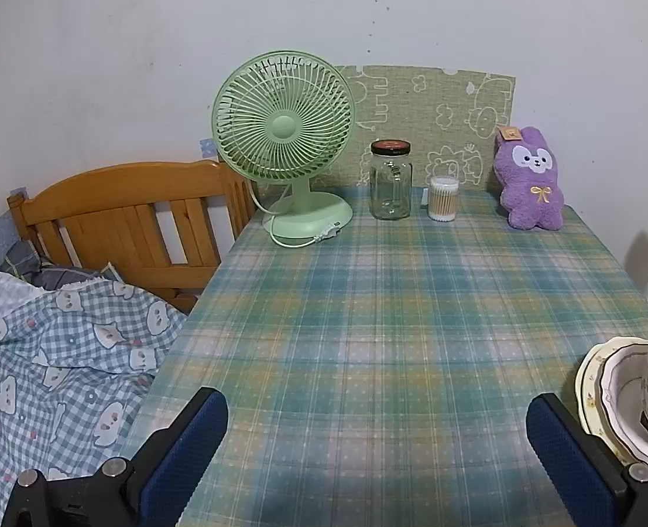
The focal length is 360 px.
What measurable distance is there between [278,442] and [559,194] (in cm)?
65.2

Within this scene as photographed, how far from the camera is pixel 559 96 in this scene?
23.00 inches

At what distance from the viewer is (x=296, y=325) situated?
449 mm

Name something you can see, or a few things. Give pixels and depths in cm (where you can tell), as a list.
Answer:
- wooden bed (130,218): 87.2 cm
- plates (599,394): 25.0 cm
- purple plush (528,182): 58.6 cm
- green fan (283,135): 49.6 cm
- checked blanket (37,364)
- glass jar (388,180)

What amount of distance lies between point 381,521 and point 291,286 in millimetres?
346

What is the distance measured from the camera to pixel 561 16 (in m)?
0.487

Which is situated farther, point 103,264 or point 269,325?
point 103,264

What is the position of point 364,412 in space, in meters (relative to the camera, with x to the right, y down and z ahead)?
(0.038, 0.146, 0.331)

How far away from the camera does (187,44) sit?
25.39 inches

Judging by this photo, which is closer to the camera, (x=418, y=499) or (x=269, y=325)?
(x=418, y=499)

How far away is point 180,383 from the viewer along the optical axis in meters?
0.379

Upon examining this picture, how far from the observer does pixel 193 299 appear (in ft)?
3.278

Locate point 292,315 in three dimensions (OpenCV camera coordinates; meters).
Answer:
(-0.042, 0.067, 0.467)

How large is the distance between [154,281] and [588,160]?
1190 millimetres

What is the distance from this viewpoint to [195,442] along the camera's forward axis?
0.283 feet

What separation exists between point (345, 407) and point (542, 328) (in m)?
0.269

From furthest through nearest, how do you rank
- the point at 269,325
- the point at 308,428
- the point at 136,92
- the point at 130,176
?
the point at 130,176 → the point at 136,92 → the point at 269,325 → the point at 308,428

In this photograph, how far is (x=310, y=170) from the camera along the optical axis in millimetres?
564
